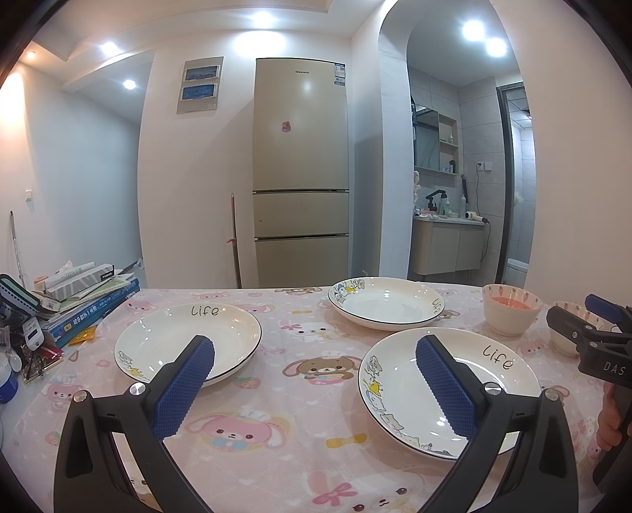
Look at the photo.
**Question:** I'm trying to tell which is farther from the camera, point 190,335 or point 474,313.
**Answer:** point 474,313

**Question:** I'm wondering how far point 115,295 is from point 190,335. Use m. Just the number.
**Answer:** 0.24

**Question:** Tell me the distance from the camera to point 155,262. Use m. Just the number.
**Answer:** 1.58

**Question:** closest to cam between point 115,295 and point 134,144?
**Answer:** point 115,295

**Question:** point 431,264 further from lens than point 377,102
**Answer:** Yep.

**Question:** Can you measure point 474,313 to point 134,144? Use m. Just the number.
**Answer:** 4.27

